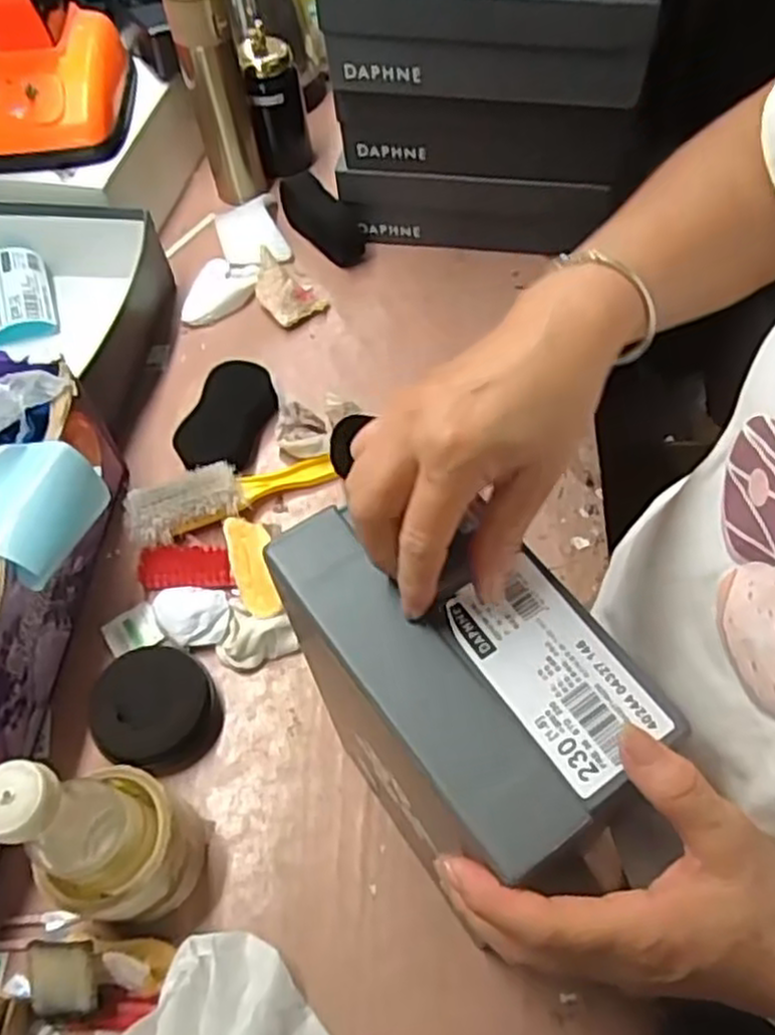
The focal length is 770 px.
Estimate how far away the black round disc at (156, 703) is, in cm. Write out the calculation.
Edge pixels: (89, 713), (223, 712)
Actual size ≈ 10.7 cm
Size in pixels = √((223 - 89)² + (713 - 712)²) = 134 px
Depth = focal length · actual size / size in pixels = 770 · 10.7 / 134 = 61.5 cm
